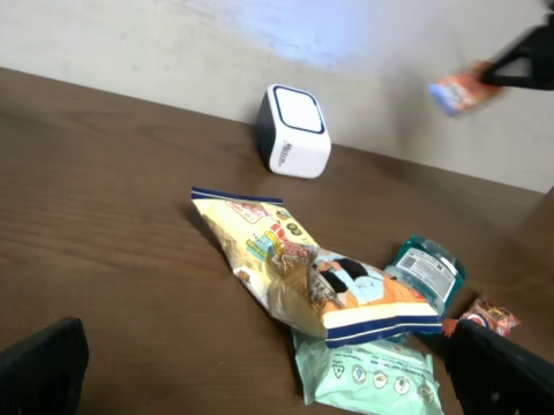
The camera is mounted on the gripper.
(1) How far is the white barcode scanner from my fingertips in cm? A rough figure will do.
Solution: approx. 41 centimeters
(2) How far ahead of the fingertips is the small teal packet at (371, 378), measured along the gripper's pointing direction in cm? A rough figure will do.
Solution: approx. 11 centimeters
(3) Does the small teal packet at (371, 378) appear on the right-hand side relative to the gripper?
Solution: yes
